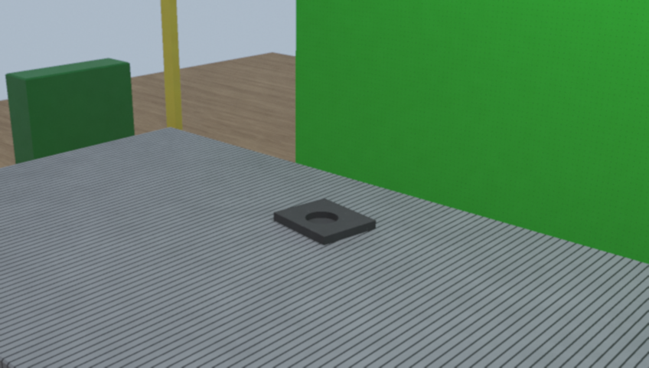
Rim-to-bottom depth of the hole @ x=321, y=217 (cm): 1
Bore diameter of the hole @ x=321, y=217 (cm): 4
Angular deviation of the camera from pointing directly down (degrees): 71
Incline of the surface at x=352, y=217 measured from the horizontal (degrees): 0
